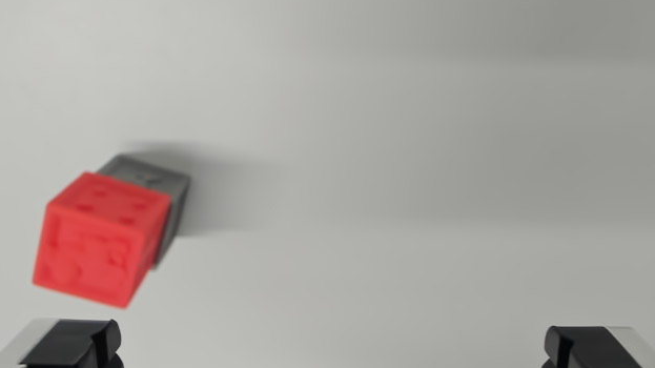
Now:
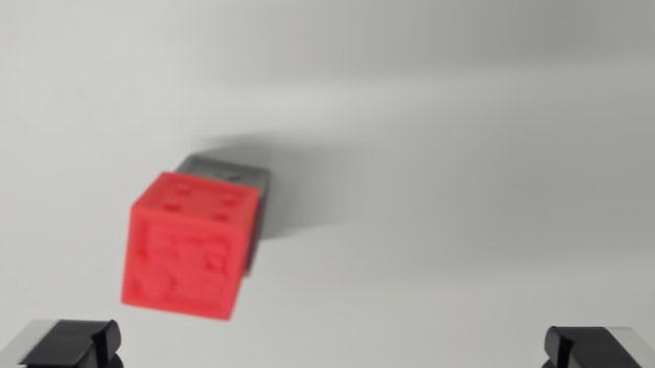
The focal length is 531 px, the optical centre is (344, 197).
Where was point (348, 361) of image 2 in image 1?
[248, 350]
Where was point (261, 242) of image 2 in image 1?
[176, 239]
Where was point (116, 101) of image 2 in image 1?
[54, 99]
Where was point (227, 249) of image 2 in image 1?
[128, 249]
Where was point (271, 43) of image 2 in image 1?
[200, 66]
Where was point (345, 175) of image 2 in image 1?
[257, 188]
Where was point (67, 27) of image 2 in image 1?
[15, 30]
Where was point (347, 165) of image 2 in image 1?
[260, 180]
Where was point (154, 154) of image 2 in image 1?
[85, 149]
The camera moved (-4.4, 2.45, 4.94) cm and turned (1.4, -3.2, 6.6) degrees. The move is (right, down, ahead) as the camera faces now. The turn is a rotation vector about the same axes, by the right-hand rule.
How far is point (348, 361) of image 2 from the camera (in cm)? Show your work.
Same point in image 1: (248, 350)
Lens distortion: small
Without the rotation = (248, 350) rotated by (-1.4, 3.2, -6.6) degrees = (297, 371)
Shift in x = 297 - 348 = -51 px
Pixels from centre = 297 - 344 = -47 px
Depth = (focal length · move right - pixels from centre · move ahead) / shift = (531 · (-4.4) - (-47) · 4.94) / (-51) = (-2336.4 - (-232.18)) / (-51) = -2104.22 / (-51) = 41.3 cm
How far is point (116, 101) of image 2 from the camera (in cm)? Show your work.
Same point in image 1: (54, 99)
Lens distortion: small
Without the rotation = (54, 99) rotated by (-1.4, 3.2, -6.6) degrees = (84, 146)
Shift in y = 146 - 101 = 45 px
Pixels from centre = 146 - 197 = -51 px
Depth = (focal length · move down - pixels from centre · move ahead) / shift = (531 · 2.45 - (-51) · 4.94) / 45 = (1300.95 - (-251.94)) / 45 = 1552.89 / 45 = 34.5 cm
